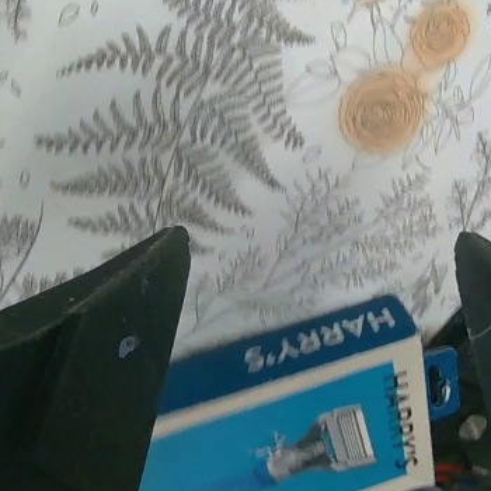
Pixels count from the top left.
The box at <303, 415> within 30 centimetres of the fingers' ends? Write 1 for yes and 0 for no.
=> 1
